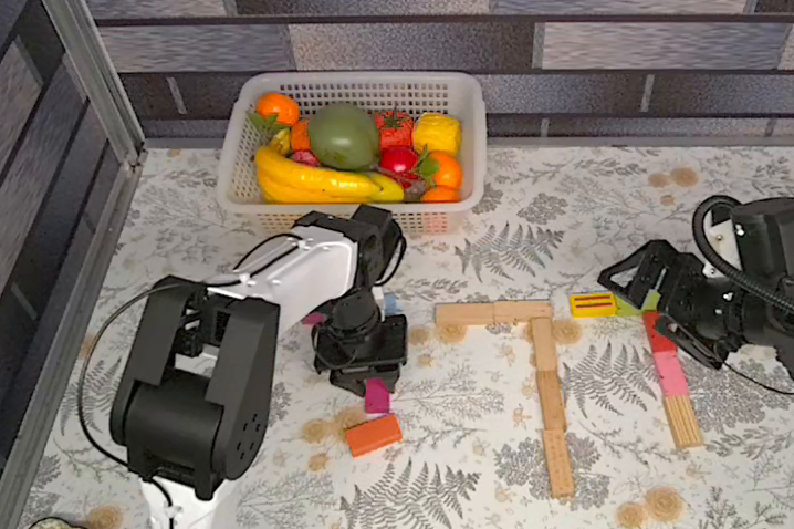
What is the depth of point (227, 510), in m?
0.58
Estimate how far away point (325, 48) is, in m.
1.15
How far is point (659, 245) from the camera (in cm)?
74.5
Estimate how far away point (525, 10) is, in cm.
110.9
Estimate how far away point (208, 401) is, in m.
0.55
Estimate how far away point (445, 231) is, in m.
1.10
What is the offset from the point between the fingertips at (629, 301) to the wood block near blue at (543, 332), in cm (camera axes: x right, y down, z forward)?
-7.4, 5.9, 18.4
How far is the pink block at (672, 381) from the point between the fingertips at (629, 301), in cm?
19.6
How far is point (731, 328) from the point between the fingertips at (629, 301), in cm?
14.8
